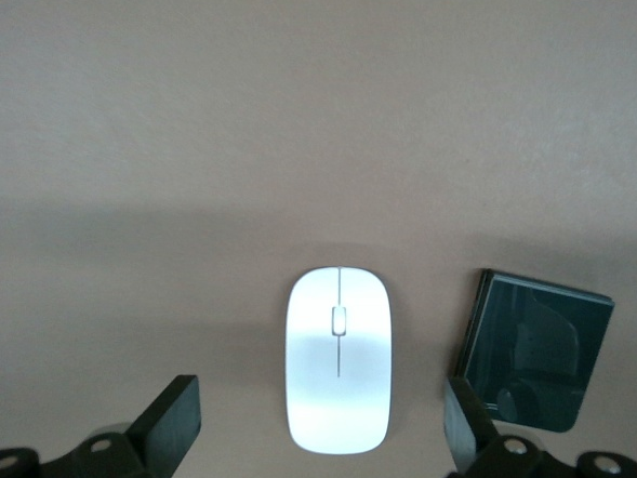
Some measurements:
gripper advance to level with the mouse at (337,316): 2.2 inches
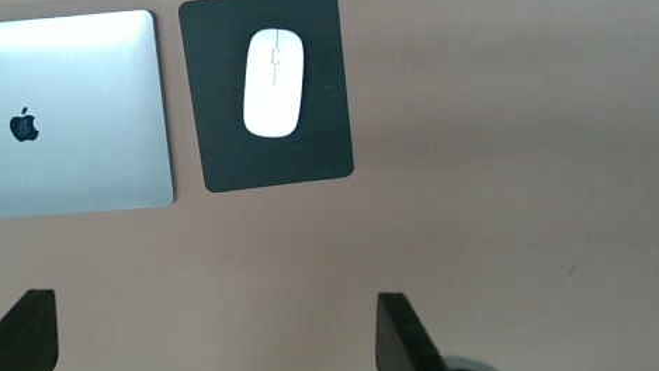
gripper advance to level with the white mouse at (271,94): 15.5 inches
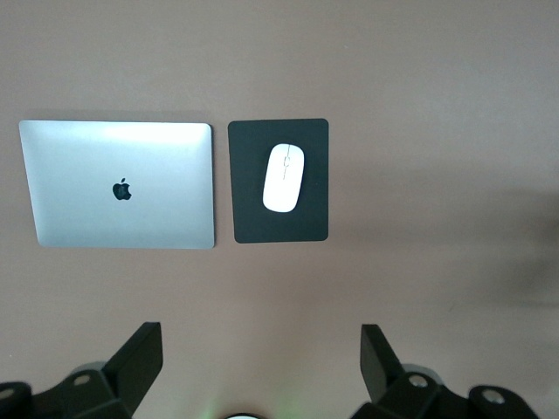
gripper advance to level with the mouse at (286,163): 15.3 inches
